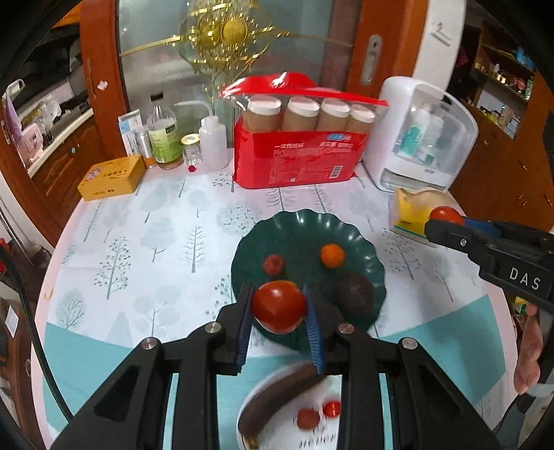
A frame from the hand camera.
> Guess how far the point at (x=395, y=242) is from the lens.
388 mm
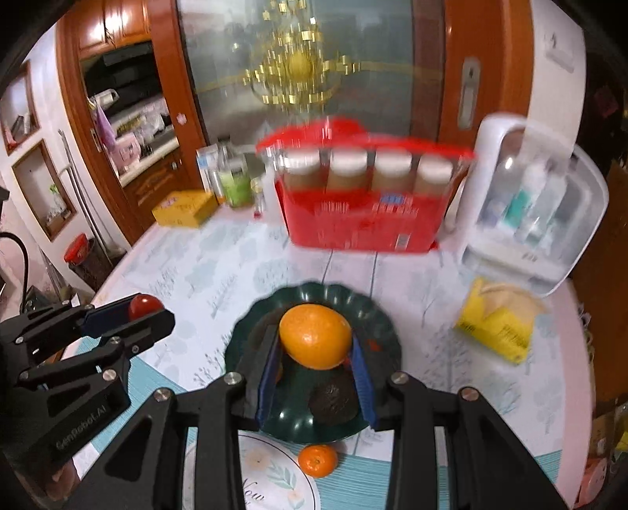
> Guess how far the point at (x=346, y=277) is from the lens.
414 mm
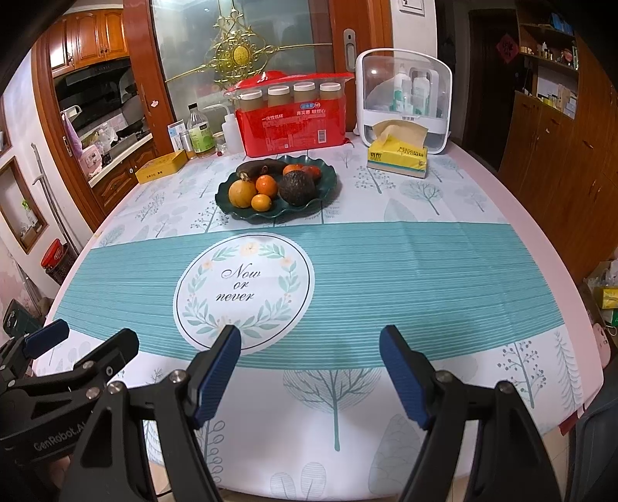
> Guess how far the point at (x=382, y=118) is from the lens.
490 mm
